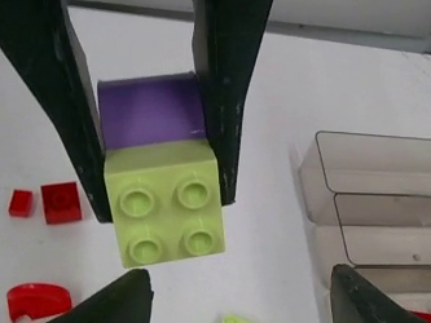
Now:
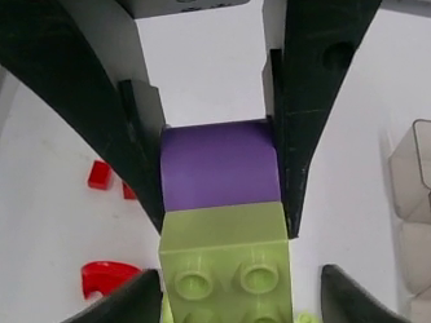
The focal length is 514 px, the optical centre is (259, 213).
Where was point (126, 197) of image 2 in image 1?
[48, 222]
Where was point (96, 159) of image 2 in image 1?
[15, 187]
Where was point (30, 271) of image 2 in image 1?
out of view
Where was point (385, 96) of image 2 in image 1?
[290, 113]
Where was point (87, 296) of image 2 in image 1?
[15, 321]
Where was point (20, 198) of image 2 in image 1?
out of view
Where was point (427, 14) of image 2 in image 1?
[326, 38]
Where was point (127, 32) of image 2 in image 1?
moved
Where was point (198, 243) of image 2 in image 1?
moved
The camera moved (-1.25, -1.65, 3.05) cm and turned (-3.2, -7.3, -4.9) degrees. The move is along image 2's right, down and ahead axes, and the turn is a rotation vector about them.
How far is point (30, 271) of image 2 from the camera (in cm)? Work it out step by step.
Match in image 1: out of view, so can't triangulate
Depth by eye ≈ 40.8 cm
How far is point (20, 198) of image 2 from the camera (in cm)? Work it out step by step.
Match in image 1: out of view, so can't triangulate
Depth by eye ≈ 43.6 cm
